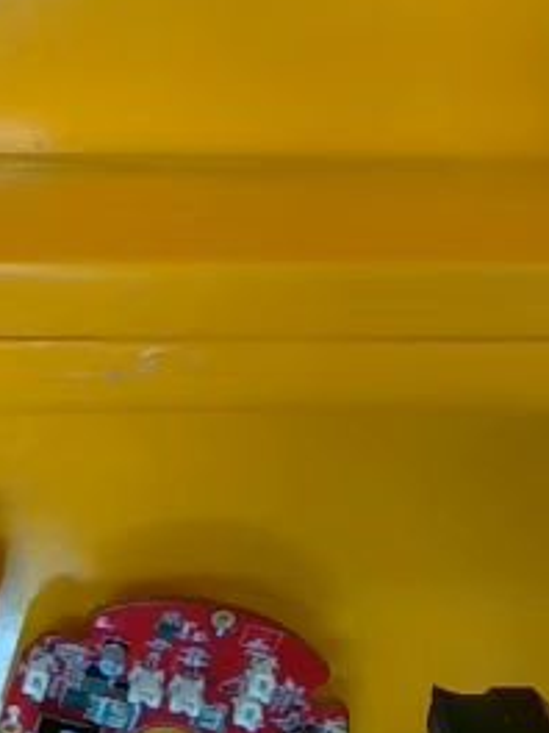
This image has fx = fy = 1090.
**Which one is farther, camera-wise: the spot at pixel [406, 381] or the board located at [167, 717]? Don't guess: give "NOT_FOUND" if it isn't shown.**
I think the board located at [167, 717].

